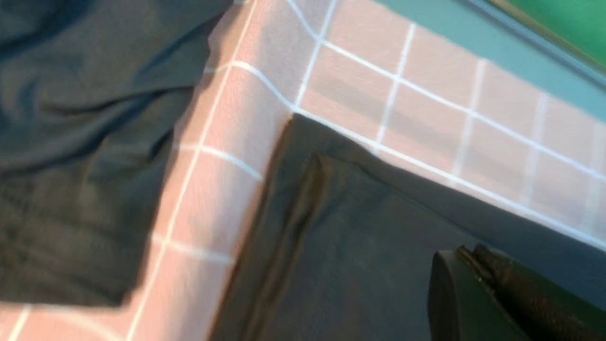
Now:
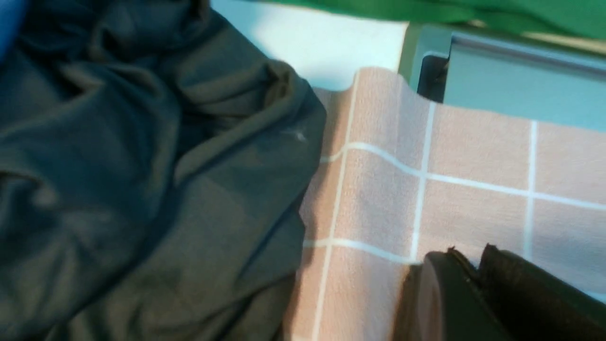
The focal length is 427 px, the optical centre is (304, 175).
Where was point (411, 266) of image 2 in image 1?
[294, 113]
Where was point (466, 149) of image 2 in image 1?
[357, 29]
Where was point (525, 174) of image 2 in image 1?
[397, 62]
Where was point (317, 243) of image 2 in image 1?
[218, 69]
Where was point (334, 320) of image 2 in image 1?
[222, 128]
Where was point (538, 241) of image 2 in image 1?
[394, 116]
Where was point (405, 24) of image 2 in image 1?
out of view
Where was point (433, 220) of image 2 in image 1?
[319, 80]
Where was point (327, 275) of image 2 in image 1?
[223, 92]
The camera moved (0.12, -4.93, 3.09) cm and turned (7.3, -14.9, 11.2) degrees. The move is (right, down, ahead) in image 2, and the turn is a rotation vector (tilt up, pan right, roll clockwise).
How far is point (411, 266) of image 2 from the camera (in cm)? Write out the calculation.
Same point in image 1: (294, 113)
Lens distortion: small
With the camera's turn undone = (294, 113) rotated by (-7.3, 14.9, -11.2) degrees = (399, 159)
Disparity in y = 159 - 266 = -107 px
Pixels from centre = 159 - 175 = -16 px
Depth = (focal length * move down - pixels from centre * move ahead) / disparity = (427 * (-4.93) - (-16) * 3.09) / (-107) = (-2105.11 - (-49.44)) / (-107) = -2055.67 / (-107) = 19.2 cm
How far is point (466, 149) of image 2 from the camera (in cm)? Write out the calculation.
Same point in image 1: (357, 29)
Lens distortion: small
With the camera's turn undone = (357, 29) rotated by (-7.3, 14.9, -11.2) degrees = (446, 62)
Disparity in y = 62 - 149 = -87 px
Pixels from centre = 62 - 175 = -113 px
Depth = (focal length * move down - pixels from centre * move ahead) / disparity = (427 * (-4.93) - (-113) * 3.09) / (-87) = (-2105.11 - (-349.17)) / (-87) = -1755.94 / (-87) = 20.2 cm
